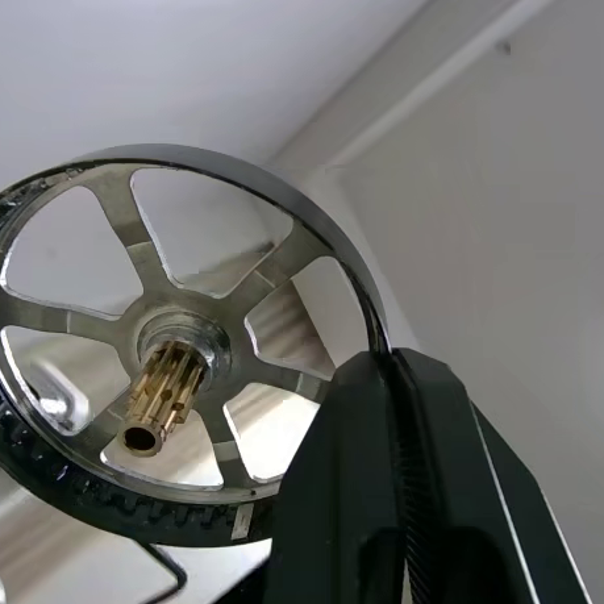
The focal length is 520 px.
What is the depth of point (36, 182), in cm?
9.8
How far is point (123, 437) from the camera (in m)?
0.103
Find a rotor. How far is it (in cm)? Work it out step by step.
Location: (155, 357)
Edges: (135, 454), (185, 344)
Size in pixels = √((185 − 135)² + (454 − 344)²) = 121 px
Physical size ≈ 2.5 cm
Distance from the camera = focal length × physical size ÷ size in pixels = 520 × 2.5 ÷ 121 = 10.7 cm
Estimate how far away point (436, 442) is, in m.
0.068
